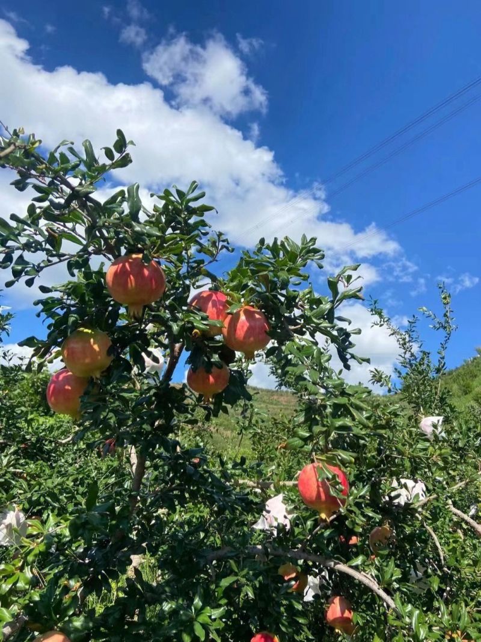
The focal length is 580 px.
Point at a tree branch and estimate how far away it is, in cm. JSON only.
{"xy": [315, 559], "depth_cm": 105.7}
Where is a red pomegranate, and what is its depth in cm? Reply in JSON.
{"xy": [135, 282], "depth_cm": 85.0}
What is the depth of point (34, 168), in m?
0.846
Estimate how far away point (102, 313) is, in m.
0.947
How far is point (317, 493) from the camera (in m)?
0.925
